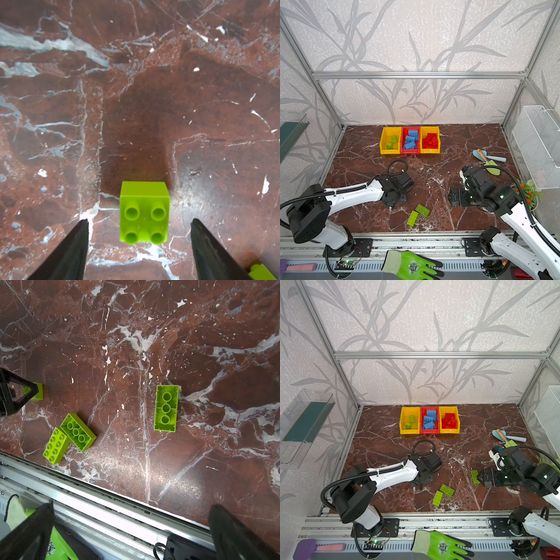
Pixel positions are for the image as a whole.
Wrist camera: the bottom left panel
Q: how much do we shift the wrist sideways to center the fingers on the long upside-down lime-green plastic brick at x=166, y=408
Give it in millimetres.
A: 60mm right
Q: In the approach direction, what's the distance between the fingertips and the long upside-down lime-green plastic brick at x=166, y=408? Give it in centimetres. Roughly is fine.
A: 16cm
